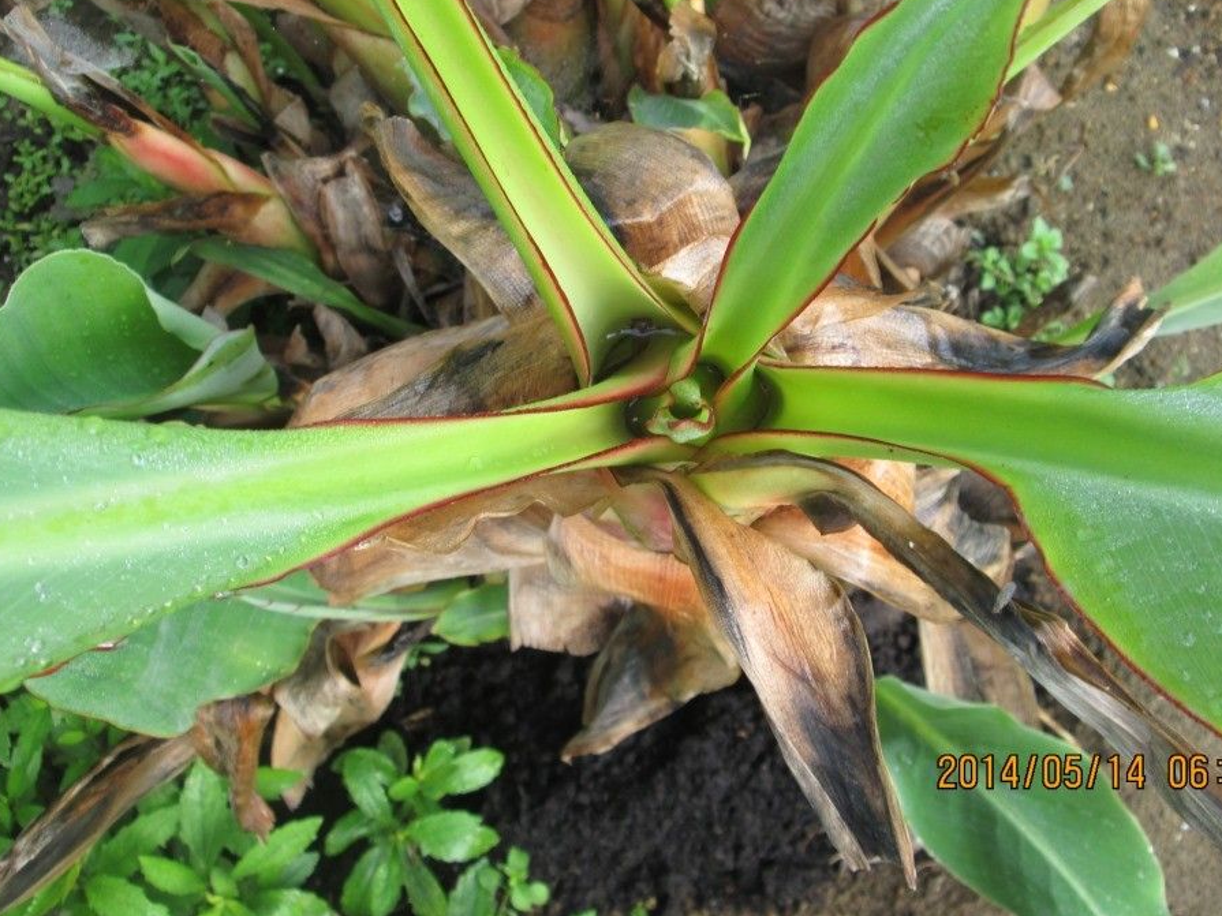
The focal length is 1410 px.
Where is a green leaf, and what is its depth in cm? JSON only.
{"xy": [884, 124], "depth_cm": 81.3}
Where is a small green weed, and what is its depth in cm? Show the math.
Pixel: (1019, 275)
Opposite edges: (979, 320), (1058, 230)
Size in the image = sqrt((1058 - 979)^2 + (320 - 230)^2) = 120 px
Actual size: about 13.8 cm
Depth = focal length * actual size / size in the image = 1410 * 13.8 / 120 = 162.2 cm
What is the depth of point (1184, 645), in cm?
69.5
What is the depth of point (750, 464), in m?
0.864
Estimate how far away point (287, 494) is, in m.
0.708
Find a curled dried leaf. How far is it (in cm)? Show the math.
Pixel: (799, 672)
Opposite edges: (684, 478), (911, 883)
Size in the image = sqrt((911 - 684)^2 + (883 - 478)^2) = 464 px
Actual size: about 28.7 cm
Depth = focal length * actual size / size in the image = 1410 * 28.7 / 464 = 87.2 cm
